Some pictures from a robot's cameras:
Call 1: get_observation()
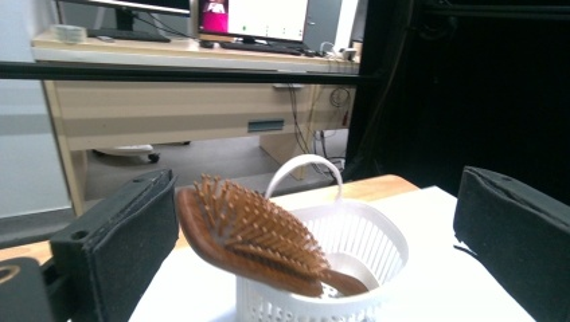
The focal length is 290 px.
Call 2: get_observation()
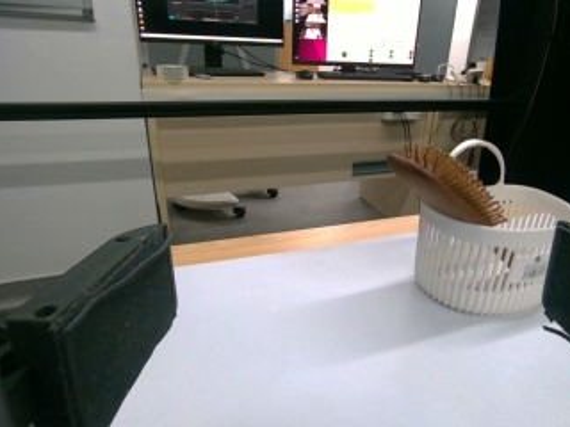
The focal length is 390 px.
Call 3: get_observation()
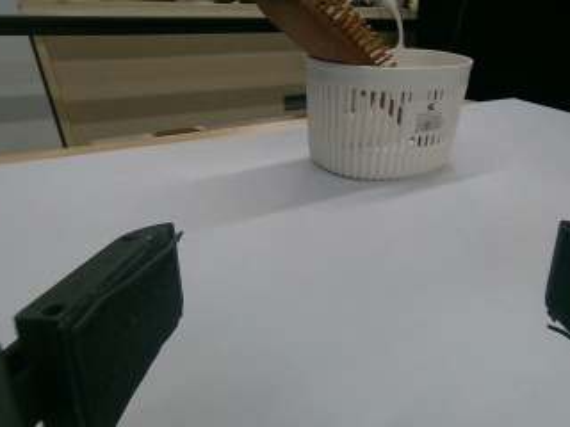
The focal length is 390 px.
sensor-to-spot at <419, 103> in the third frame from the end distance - 142 centimetres
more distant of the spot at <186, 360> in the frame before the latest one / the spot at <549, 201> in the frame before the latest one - the spot at <549, 201> in the frame before the latest one
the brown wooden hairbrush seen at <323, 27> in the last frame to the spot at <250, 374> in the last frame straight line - 24 centimetres
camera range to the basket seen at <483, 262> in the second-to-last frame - 35 centimetres
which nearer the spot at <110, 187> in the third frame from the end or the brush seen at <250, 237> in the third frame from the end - the brush seen at <250, 237> in the third frame from the end
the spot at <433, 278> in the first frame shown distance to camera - 37 centimetres
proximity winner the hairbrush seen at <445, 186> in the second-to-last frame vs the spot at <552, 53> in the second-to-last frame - the hairbrush seen at <445, 186> in the second-to-last frame
